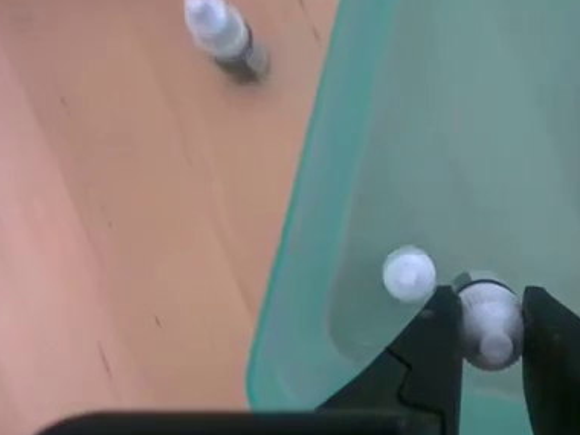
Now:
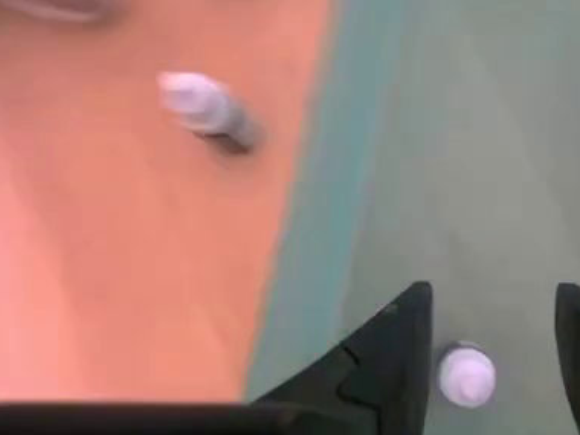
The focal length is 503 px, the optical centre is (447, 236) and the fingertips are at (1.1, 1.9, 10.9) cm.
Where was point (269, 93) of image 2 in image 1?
[277, 20]
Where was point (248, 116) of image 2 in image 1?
[256, 43]
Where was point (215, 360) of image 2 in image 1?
[228, 278]
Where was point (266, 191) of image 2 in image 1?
[275, 118]
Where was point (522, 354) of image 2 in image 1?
[522, 282]
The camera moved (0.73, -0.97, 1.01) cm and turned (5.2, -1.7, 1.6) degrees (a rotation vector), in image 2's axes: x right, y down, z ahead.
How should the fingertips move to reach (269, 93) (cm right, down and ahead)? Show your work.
Same point in image 1: (277, 20)
Lens distortion: small
With the camera's turn undone = (277, 20) rotated by (-5.2, 1.7, -1.6) degrees = (294, 78)
Disparity in x = 294 − 269 = 25 px
Pixels from centre = 294 − 447 = -153 px
Depth = (focal length × move right − pixels from centre × move ahead) ÷ disparity = (503 × 0.73 − (-153) × 1.01) ÷ 25 = (367.19 − (-154.53)) ÷ 25 = 521.72 ÷ 25 = 20.9 cm
Right of the camera = (x − centre x) × depth ÷ focal length = (269 − 447) × 20.9 ÷ 503 = -7.4 cm
Down from the camera = (y − centre y) × depth ÷ focal length = (93 − 236) × 20.9 ÷ 503 = -5.9 cm
From the fingertips = (right, down, depth) − fingertips = (-7.4, -5.9, 20.9) − (1.1, 1.9, 10.9) = (-8.5, -7.8, 10.0) cm
Is that point where the fingertips would close? no
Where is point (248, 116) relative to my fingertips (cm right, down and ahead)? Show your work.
Same point in image 1: (256, 43)
Lens distortion: small
With the camera's turn undone = (256, 43) rotated by (-5.2, 1.7, -1.6) degrees = (274, 100)
Disparity in x = 274 − 248 = 26 px
Pixels from centre = 274 − 447 = -173 px
Depth = (focal length × move right − pixels from centre × move ahead) ÷ disparity = (503 × 0.73 − (-173) × 1.01) ÷ 26 = (367.19 − (-174.73)) ÷ 26 = 541.92 ÷ 26 = 20.8 cm
Right of the camera = (x − centre x) × depth ÷ focal length = (248 − 447) × 20.8 ÷ 503 = -8.2 cm
Down from the camera = (y − centre y) × depth ÷ focal length = (116 − 236) × 20.8 ÷ 503 = -5.0 cm
From the fingertips = (right, down, depth) − fingertips = (-8.2, -5.0, 20.8) − (1.1, 1.9, 10.9) = (-9.3, -6.9, 9.9) cm
Is that point where the fingertips would close? no
